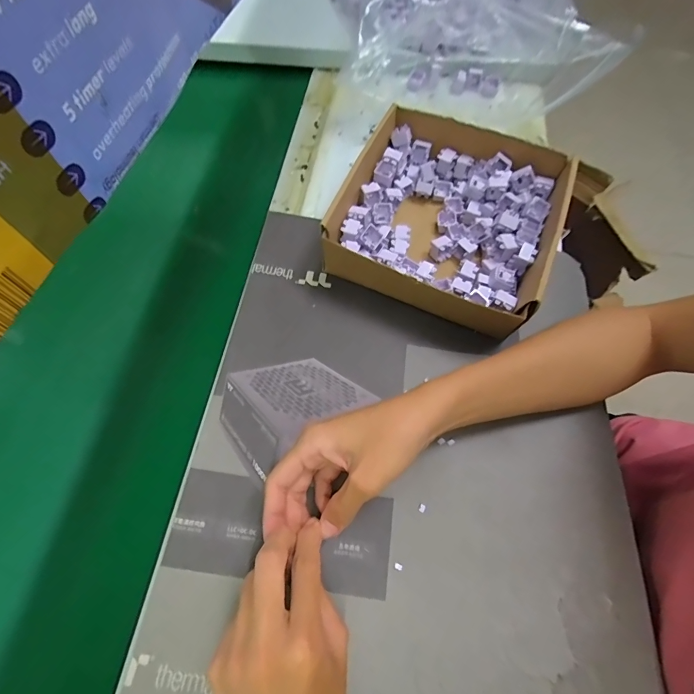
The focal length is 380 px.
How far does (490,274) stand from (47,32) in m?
0.36

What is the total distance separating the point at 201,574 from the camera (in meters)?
0.28

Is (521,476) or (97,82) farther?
(521,476)

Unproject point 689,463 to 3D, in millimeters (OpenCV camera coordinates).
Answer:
(344, 117, 385)

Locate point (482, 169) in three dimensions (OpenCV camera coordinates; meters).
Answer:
(0.151, -0.198, 0.428)

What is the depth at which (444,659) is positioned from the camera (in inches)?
10.49

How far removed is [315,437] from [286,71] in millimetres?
593

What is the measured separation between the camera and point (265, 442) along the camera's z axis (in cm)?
33.0

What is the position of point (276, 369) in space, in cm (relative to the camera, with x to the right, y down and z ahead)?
(-6.6, 2.1, 36.0)

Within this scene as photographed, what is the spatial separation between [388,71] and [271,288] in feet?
1.27

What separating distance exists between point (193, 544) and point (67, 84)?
291mm

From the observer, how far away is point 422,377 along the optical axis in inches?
14.05

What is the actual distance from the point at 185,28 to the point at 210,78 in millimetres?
497

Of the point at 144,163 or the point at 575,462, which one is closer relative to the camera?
the point at 575,462

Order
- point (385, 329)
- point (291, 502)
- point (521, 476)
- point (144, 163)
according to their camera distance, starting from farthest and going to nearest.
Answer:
point (144, 163)
point (385, 329)
point (521, 476)
point (291, 502)

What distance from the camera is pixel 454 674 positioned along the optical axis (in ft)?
0.86

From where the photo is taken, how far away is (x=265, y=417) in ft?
1.11

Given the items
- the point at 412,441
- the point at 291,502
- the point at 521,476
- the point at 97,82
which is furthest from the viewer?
the point at 521,476

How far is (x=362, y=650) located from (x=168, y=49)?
36.9 cm

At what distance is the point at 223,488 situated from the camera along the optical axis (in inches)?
12.30

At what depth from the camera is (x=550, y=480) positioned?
0.32 m

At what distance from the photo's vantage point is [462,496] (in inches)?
12.36

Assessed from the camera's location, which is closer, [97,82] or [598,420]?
[97,82]
